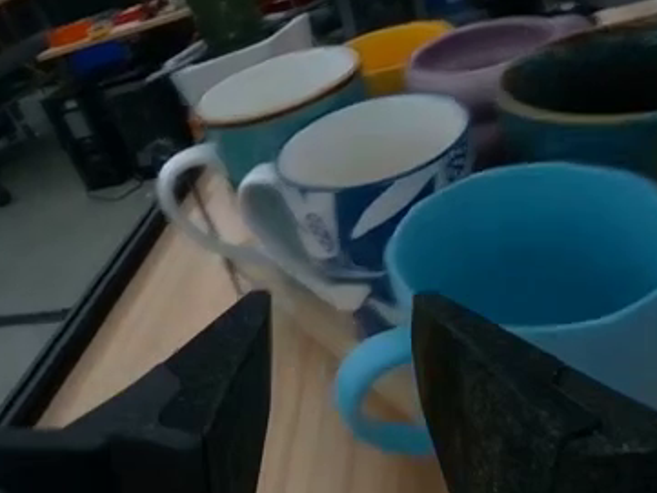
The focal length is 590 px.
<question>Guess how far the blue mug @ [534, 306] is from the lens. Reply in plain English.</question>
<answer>The distance from the camera to the blue mug @ [534, 306] is 230 millimeters.</answer>
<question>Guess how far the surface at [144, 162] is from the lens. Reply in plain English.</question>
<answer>The distance from the camera to the surface at [144, 162] is 2746 millimeters.</answer>
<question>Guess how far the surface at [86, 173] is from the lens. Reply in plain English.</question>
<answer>The distance from the camera to the surface at [86, 173] is 2826 millimeters.</answer>
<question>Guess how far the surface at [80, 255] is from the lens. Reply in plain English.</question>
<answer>The distance from the camera to the surface at [80, 255] is 2349 millimeters.</answer>
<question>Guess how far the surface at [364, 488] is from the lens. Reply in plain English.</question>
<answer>The distance from the camera to the surface at [364, 488] is 284 millimeters.</answer>
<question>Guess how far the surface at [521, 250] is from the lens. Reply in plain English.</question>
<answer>The distance from the camera to the surface at [521, 250] is 222 millimeters.</answer>
